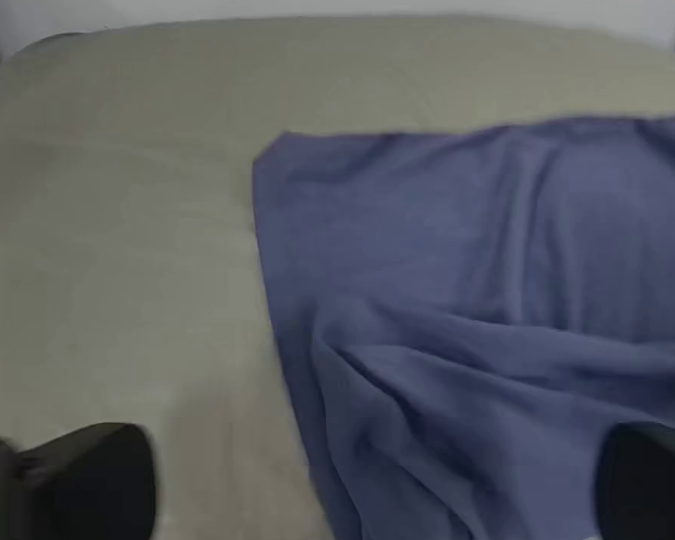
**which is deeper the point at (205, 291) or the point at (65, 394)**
The point at (205, 291)

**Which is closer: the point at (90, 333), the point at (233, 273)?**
The point at (90, 333)

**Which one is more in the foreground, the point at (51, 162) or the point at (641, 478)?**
The point at (641, 478)

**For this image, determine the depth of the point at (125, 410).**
0.227 metres

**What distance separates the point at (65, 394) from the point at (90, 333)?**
0.047 metres

